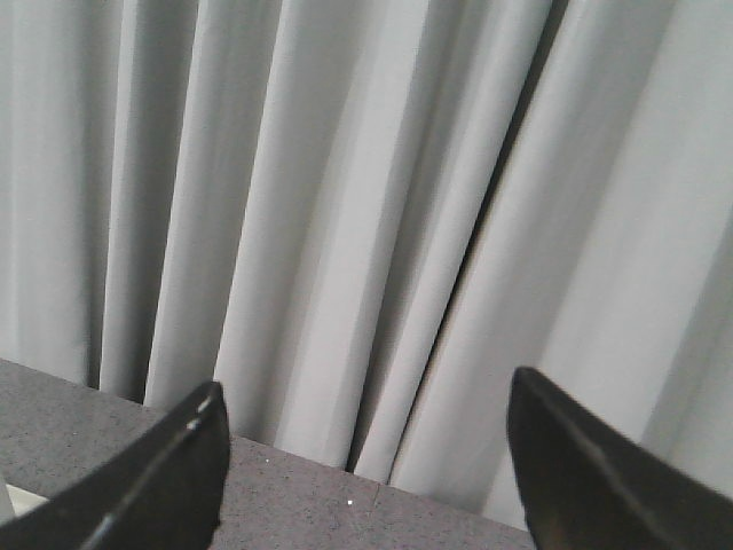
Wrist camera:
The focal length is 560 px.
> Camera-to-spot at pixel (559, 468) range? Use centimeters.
~8.9 centimetres.
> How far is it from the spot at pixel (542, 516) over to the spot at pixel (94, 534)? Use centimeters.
~7.1 centimetres.
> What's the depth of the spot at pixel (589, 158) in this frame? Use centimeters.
~58.9 centimetres.
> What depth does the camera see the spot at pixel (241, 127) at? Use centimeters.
~65.2 centimetres.
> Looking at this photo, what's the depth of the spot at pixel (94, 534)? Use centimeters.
~6.4 centimetres.
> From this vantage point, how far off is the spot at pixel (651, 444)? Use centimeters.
~61.5 centimetres.
